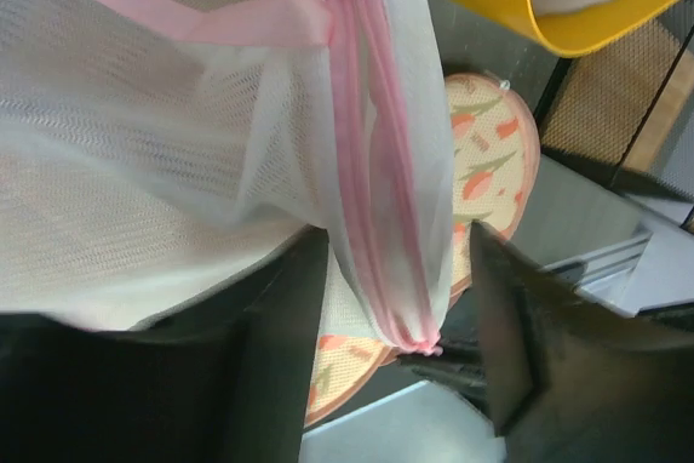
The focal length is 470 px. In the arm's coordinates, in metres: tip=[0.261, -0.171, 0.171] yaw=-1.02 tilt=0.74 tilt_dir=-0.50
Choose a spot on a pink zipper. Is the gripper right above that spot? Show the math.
Pink zipper: pixel (378, 209)
Where the gripper would land: (396, 233)
Error right in the image: about -0.010 m
Error up in the image: about 0.017 m
Image right, in the arm's axes = (cos(yaw), sin(yaw)) = (cos(-1.02), sin(-1.02)) = (0.523, -0.852)
Image up, in the arm's axes = (-sin(yaw), cos(yaw)) = (0.852, 0.523)
Move = error right * image right + error up * image up = -0.010 * (0.523, -0.852) + 0.017 * (0.852, 0.523) = (0.009, 0.017) m
Target = tip + move = (0.261, -0.171) + (0.009, 0.017) = (0.270, -0.154) m
Length of the move = sqrt(0.009^2 + 0.017^2) = 0.019 m
Lined up (within 0.02 m)? 0.019 < 0.02, so yes
